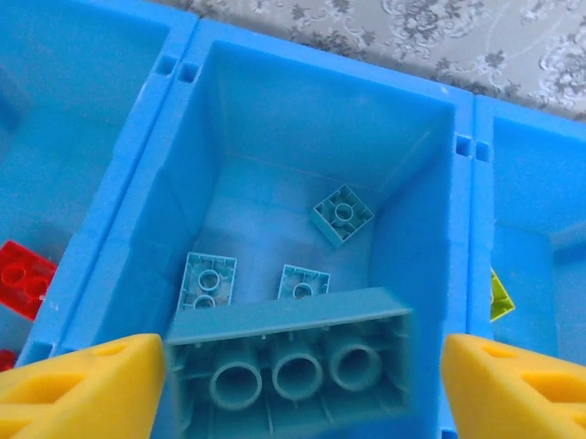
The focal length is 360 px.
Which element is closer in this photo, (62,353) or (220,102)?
(62,353)

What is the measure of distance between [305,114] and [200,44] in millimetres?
71

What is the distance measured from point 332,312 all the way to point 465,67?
24.6cm

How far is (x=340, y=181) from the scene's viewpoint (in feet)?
0.91

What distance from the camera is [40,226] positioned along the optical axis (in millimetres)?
244

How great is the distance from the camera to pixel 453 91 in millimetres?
192

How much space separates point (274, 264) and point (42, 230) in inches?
6.31

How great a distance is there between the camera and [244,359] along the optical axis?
9.0 cm

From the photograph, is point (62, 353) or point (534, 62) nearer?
point (62, 353)

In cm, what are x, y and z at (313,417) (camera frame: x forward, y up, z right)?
(9.5, -5.3, 0.4)

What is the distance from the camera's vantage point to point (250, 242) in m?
0.26

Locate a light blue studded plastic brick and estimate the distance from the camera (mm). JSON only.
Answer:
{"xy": [293, 352], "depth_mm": 92}

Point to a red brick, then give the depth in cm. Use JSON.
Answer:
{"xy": [23, 277], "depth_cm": 21.1}

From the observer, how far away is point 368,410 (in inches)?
3.79

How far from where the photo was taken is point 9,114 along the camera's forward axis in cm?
25.2

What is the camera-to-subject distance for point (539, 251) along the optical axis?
28.9cm

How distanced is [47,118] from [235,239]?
0.563ft

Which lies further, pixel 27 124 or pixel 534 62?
pixel 27 124

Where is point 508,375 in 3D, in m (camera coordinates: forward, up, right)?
(0.067, -0.029, 0.040)
